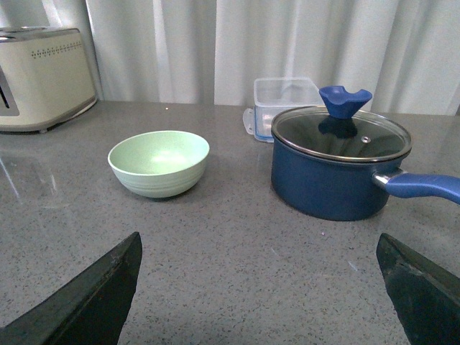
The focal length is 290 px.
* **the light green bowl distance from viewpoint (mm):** 443
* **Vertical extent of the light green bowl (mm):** 57
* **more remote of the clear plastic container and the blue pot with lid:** clear plastic container
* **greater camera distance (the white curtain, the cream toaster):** white curtain
